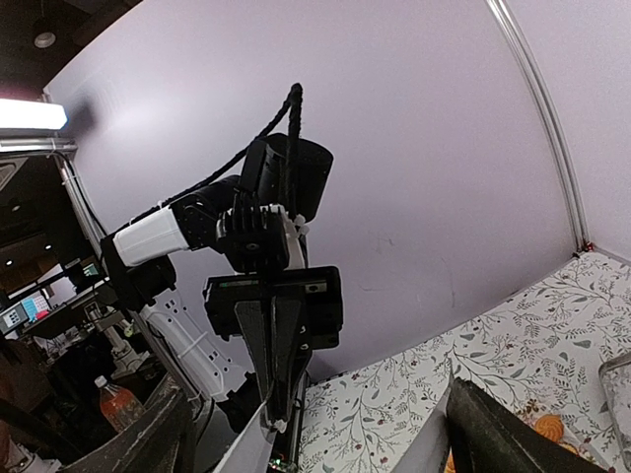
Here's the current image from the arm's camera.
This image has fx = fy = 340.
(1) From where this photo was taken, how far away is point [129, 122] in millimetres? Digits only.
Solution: 623
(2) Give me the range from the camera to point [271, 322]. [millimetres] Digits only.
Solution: 216
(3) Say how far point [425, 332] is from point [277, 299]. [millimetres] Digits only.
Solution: 583
